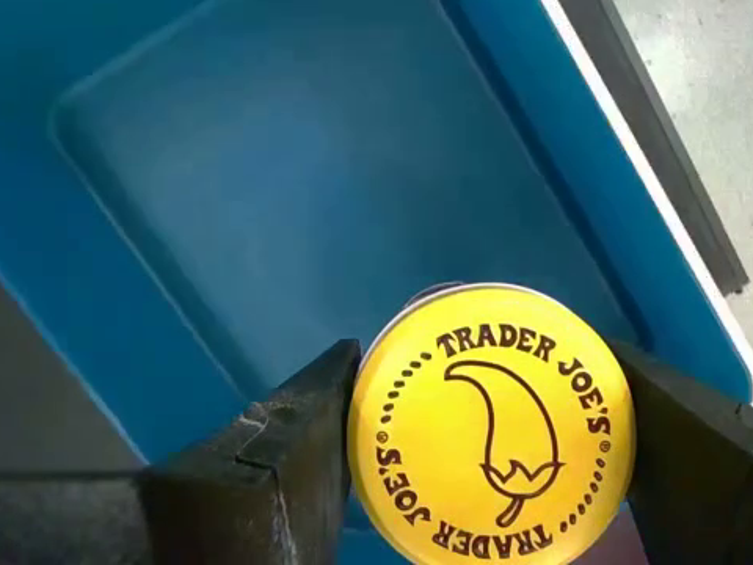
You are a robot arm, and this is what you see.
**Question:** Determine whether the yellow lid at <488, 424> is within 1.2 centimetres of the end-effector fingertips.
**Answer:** no

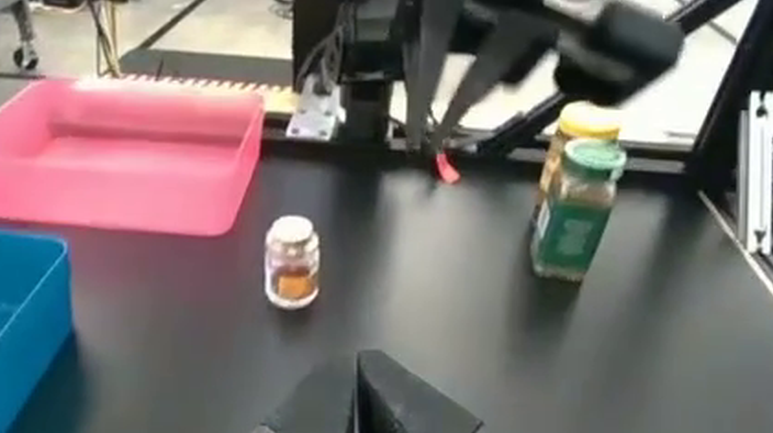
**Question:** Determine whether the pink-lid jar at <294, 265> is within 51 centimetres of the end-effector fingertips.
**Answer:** yes

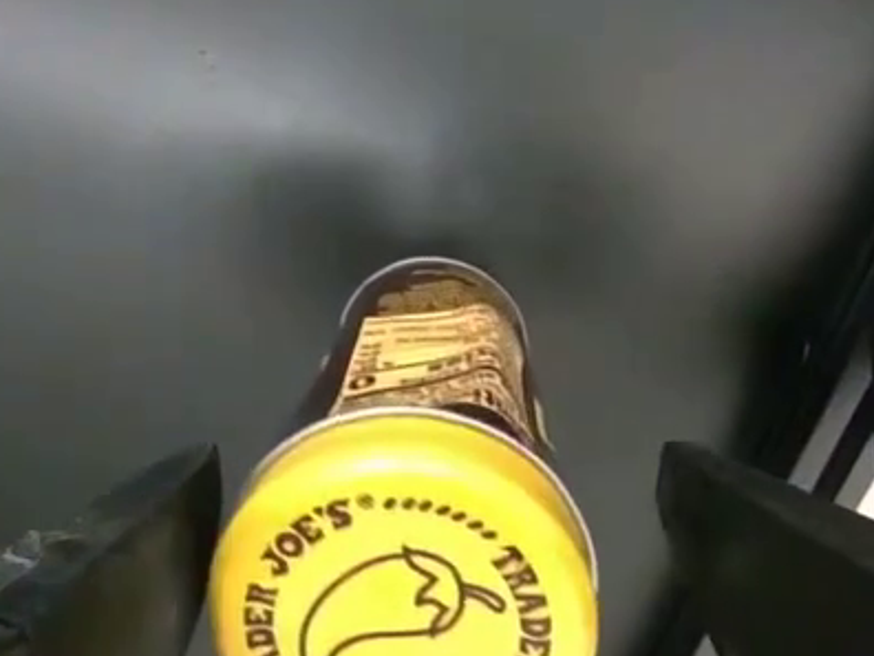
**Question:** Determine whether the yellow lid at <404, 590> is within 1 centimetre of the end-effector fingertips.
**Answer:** no

